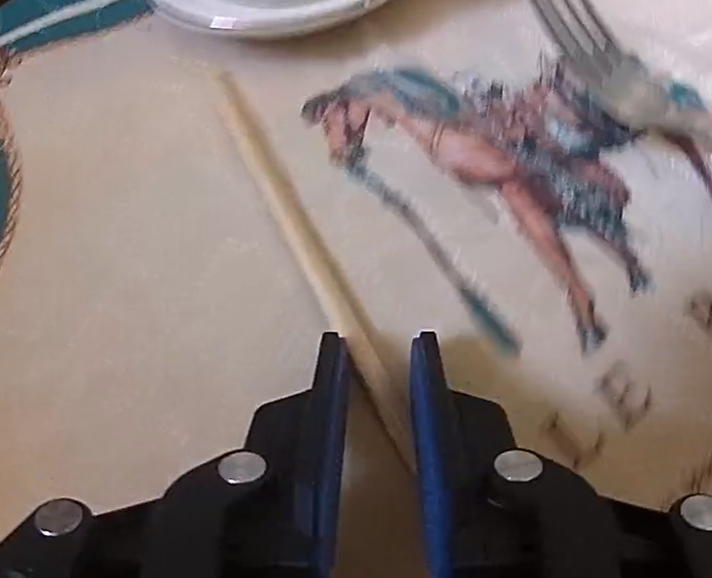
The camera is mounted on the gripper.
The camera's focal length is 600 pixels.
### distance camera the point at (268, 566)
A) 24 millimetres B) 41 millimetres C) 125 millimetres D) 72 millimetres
D)

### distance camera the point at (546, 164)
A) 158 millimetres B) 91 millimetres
A)

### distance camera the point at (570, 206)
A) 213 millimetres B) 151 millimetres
B)

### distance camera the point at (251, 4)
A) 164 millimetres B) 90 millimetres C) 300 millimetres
A)

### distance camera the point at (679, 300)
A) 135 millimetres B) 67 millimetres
A)

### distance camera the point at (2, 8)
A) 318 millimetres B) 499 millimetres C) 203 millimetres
C)

